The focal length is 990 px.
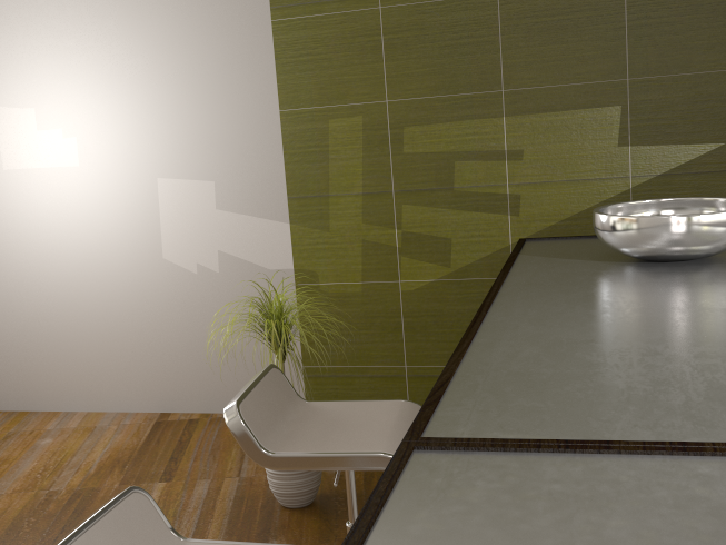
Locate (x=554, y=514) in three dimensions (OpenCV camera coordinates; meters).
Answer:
(0.17, 0.21, 0.87)

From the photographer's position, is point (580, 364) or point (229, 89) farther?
point (229, 89)

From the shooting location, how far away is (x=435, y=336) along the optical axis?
4681mm

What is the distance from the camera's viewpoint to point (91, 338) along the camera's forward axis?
5.13m

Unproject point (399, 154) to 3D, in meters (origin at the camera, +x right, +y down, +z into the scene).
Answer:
(0.17, -0.54, 4.56)

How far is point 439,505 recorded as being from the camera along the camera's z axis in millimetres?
907

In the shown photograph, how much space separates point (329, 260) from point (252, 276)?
15.9 inches

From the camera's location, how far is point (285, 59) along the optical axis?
4610 mm

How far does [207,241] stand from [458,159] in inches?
51.5

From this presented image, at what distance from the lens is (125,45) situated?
188 inches

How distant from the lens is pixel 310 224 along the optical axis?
15.5 feet

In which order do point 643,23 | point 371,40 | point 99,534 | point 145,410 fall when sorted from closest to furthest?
point 99,534 → point 643,23 → point 371,40 → point 145,410

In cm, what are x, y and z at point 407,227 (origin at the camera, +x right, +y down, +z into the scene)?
(20, -21, 462)

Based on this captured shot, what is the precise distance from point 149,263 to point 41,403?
3.47 ft

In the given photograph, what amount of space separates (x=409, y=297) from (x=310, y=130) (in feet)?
3.00

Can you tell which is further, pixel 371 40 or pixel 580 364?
pixel 371 40

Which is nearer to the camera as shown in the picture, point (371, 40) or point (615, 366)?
point (615, 366)

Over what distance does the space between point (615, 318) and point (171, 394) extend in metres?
3.80

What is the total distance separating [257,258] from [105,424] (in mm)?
1176

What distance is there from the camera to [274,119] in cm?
468

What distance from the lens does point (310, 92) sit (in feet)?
15.1

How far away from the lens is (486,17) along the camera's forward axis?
4.37 meters

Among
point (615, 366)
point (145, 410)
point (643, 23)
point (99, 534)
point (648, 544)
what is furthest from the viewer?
point (145, 410)
